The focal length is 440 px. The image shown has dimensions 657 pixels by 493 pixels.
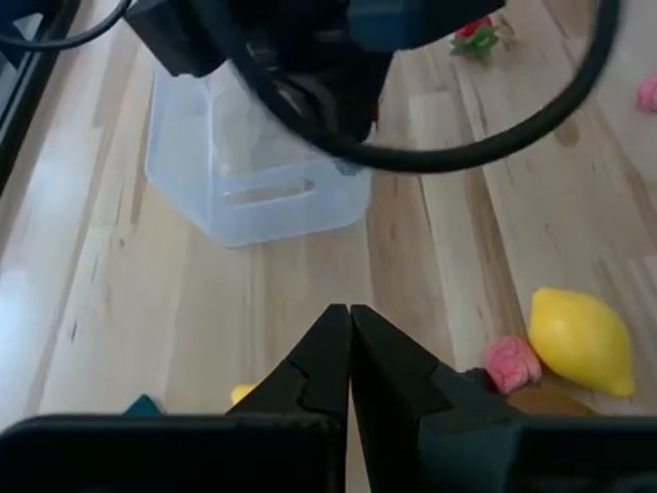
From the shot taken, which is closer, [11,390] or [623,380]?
[623,380]

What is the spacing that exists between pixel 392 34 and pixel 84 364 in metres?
0.278

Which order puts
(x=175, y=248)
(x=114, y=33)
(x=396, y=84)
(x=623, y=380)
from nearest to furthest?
(x=623, y=380) → (x=175, y=248) → (x=396, y=84) → (x=114, y=33)

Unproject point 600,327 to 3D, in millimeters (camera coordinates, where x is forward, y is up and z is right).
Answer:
(226, -41, 137)

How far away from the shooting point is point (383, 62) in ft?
0.765

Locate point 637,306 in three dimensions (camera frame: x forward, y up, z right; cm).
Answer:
(26.3, -3.5, 18.1)

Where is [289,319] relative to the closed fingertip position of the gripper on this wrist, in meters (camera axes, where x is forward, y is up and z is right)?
(0.179, -0.028, -0.033)

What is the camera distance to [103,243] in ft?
1.116

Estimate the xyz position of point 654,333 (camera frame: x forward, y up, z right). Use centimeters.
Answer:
(25.4, -4.9, 18.5)

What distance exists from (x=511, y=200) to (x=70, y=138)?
386mm

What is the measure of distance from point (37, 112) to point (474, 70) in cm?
41.8

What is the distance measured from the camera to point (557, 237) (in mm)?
291

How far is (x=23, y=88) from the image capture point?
0.436 metres

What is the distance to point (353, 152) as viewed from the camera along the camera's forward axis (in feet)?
0.384

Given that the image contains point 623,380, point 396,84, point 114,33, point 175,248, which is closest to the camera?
point 623,380

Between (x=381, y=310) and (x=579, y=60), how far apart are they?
0.882 ft

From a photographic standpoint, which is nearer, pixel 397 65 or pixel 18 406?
pixel 18 406

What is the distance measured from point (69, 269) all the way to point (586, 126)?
0.404 meters

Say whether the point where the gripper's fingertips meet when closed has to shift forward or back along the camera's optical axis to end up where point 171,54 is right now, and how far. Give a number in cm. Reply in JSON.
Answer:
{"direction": "forward", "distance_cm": 7.9}

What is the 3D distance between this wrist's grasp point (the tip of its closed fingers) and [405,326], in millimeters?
174

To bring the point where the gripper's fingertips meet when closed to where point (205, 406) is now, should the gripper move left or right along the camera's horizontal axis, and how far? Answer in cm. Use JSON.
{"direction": "left", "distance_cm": 8.2}

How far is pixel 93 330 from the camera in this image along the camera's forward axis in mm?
304

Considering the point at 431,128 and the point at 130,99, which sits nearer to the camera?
the point at 431,128

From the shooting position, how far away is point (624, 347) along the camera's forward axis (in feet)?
0.745

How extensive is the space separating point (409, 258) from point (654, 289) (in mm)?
145

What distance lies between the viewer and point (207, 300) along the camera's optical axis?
0.304 m

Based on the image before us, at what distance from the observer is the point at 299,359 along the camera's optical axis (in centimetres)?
7.5
